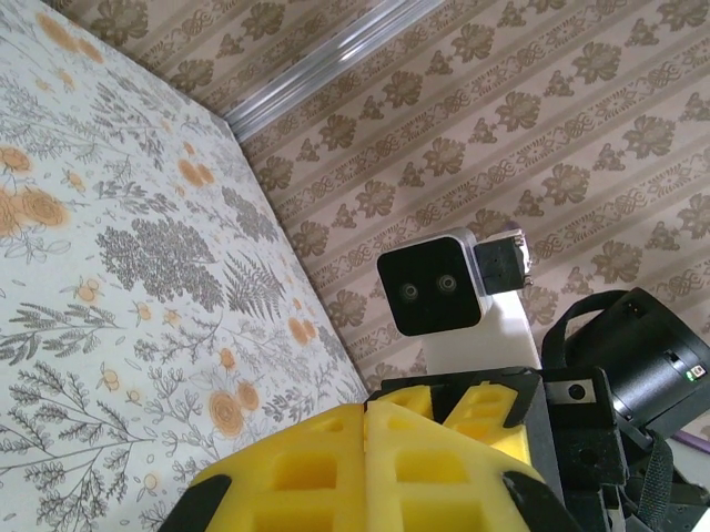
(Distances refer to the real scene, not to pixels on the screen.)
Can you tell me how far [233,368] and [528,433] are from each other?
32.3 centimetres

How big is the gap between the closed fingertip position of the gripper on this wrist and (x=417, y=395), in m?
0.079

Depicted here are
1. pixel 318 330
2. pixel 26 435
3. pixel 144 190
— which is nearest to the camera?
pixel 26 435

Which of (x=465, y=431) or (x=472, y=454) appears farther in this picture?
(x=465, y=431)

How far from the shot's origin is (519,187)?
2.263ft

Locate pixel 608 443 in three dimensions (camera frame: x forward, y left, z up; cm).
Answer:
(15.6, -9.1, -6.5)

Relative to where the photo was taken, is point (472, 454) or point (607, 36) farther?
point (607, 36)

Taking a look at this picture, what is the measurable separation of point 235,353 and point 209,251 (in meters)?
0.124

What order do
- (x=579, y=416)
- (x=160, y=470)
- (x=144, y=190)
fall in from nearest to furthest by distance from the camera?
(x=579, y=416)
(x=160, y=470)
(x=144, y=190)

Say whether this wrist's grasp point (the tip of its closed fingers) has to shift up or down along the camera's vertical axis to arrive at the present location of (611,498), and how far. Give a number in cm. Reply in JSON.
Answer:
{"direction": "down", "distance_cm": 5.1}

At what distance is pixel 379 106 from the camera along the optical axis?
0.754 m

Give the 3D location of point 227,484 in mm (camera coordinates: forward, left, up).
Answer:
(62, 19, -31)

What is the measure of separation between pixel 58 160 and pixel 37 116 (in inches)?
1.58

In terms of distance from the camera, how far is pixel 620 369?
8.28 inches

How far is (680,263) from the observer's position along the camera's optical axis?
2.065ft

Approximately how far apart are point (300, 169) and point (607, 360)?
2.158 ft

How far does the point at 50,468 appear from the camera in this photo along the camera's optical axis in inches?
8.44

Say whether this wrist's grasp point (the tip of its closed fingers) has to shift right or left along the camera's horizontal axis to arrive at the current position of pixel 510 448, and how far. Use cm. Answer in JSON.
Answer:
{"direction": "right", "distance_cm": 3.8}

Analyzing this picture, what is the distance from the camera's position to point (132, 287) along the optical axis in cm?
33.4

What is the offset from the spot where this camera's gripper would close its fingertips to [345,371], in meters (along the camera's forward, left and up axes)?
(0.546, 0.021, -0.121)

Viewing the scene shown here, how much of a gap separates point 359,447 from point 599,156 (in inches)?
28.60

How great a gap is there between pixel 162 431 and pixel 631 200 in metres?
0.688

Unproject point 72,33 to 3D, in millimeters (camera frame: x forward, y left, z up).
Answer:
(451, 302, 246)

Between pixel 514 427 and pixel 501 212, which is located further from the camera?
pixel 501 212

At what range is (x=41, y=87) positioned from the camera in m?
0.362

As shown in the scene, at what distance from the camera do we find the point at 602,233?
0.657m

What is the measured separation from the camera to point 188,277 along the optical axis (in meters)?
0.407
